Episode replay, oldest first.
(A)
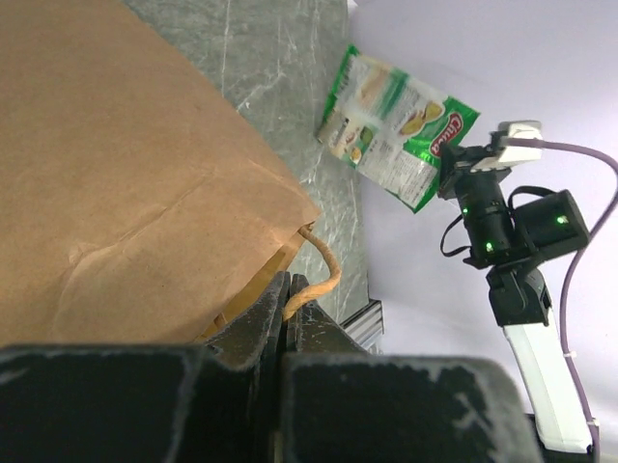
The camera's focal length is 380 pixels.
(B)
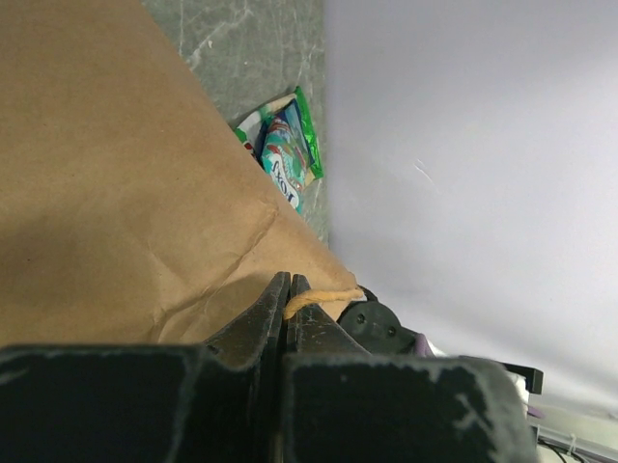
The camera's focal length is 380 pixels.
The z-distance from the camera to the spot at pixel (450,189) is 783mm.
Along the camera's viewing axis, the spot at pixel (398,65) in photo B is 758mm out.
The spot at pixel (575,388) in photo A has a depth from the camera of 465mm.
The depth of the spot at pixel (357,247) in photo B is 931mm.
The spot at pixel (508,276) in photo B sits 783mm from the camera.
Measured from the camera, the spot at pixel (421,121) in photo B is 770mm away.
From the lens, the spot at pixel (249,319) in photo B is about 96mm away.
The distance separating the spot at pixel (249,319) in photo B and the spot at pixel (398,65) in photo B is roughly 781mm.
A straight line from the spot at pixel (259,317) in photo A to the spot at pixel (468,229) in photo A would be 462mm long.
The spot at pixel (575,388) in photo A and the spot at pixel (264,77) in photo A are 625mm apart.
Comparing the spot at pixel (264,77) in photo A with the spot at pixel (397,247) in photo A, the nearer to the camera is the spot at pixel (264,77) in photo A.
